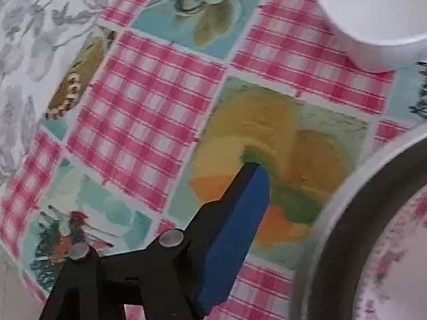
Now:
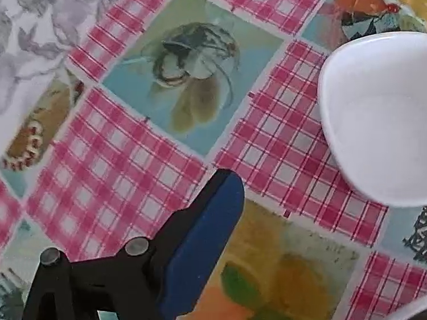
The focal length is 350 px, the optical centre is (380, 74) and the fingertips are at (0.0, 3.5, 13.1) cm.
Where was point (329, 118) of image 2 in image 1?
out of view
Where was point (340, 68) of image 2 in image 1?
out of view
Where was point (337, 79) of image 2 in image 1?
out of view
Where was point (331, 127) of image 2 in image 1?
[325, 3]
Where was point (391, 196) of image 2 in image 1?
[381, 36]
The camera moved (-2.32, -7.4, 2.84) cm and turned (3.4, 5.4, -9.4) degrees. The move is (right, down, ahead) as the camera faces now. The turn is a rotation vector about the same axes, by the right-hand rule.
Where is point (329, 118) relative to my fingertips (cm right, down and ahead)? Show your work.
Match in image 1: out of view, so can't triangulate
Estimated depth: about 18.9 cm
Right of the camera = (x - centre x) * depth / focal length = (329 - 380) * 18.9 / 350 = -2.8 cm
Down from the camera = (y - centre y) * depth / focal length = (118 - 74) * 18.9 / 350 = 2.4 cm
From the fingertips = (right, down, depth) - fingertips = (-2.8, 2.4, 18.9) - (0.0, 3.5, 13.1) = (-2.8, -1.1, 5.8) cm
Between the fingers? no
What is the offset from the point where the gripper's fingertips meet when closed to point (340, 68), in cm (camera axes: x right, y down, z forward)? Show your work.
Match in image 1: out of view, so can't triangulate
Estimated depth: about 20.9 cm
Right of the camera = (x - centre x) * depth / focal length = (340 - 380) * 20.9 / 350 = -2.4 cm
Down from the camera = (y - centre y) * depth / focal length = (68 - 74) * 20.9 / 350 = -0.4 cm
From the fingertips = (right, down, depth) - fingertips = (-2.4, -0.4, 20.9) - (0.0, 3.5, 13.1) = (-2.4, -3.9, 7.8) cm
Between the fingers? no
